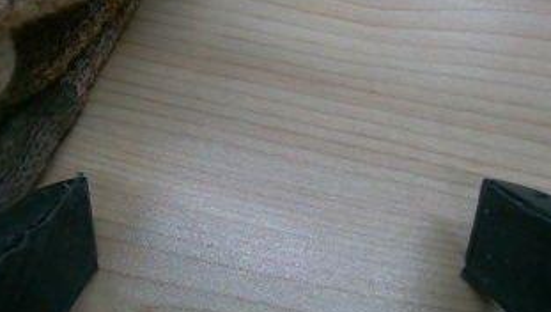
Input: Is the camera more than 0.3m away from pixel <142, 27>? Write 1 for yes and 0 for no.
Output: 0
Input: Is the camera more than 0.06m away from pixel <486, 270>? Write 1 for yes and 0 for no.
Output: 1
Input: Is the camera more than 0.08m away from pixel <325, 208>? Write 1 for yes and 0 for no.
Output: 1
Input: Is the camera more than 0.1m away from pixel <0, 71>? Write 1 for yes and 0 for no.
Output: 0
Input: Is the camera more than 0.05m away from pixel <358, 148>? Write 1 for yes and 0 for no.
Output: 1
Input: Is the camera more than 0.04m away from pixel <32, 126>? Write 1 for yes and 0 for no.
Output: 1
